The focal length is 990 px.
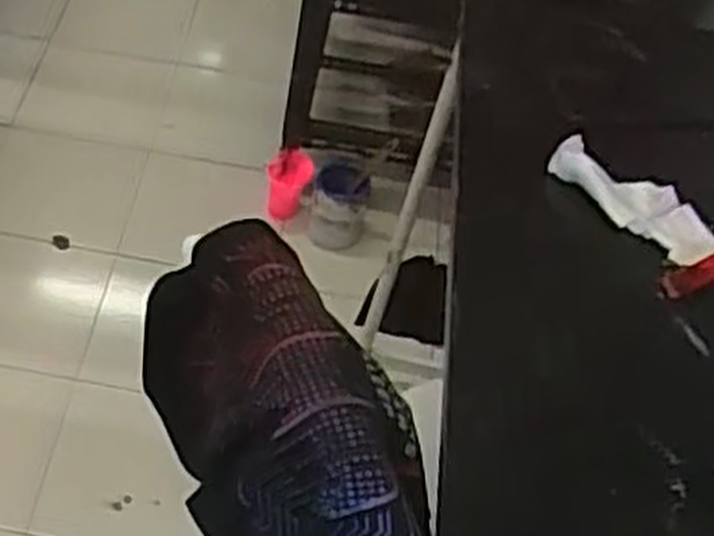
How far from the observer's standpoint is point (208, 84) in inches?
98.42

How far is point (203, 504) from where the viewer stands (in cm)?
78.8

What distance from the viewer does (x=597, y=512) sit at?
0.777 meters

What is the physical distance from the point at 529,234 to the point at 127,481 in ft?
3.011

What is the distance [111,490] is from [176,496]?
0.116 m

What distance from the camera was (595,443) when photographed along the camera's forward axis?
84.5 cm

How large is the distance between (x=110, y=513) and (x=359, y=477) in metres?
1.079

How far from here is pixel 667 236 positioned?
0.980 metres

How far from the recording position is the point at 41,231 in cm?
208.0

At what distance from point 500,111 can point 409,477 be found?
57.0 centimetres

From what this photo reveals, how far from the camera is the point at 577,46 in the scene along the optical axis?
3.704 ft

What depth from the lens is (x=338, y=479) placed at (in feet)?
2.125

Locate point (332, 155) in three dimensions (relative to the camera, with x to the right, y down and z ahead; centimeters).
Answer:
(-6.4, -23.1, 214.1)

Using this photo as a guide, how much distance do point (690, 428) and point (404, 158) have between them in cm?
127.6

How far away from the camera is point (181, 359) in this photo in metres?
0.843

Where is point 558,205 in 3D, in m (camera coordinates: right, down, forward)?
(0.182, -0.056, 1.013)

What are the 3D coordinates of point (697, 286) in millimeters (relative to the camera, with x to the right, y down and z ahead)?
(288, 21, 952)

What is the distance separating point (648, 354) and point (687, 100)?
0.362 meters
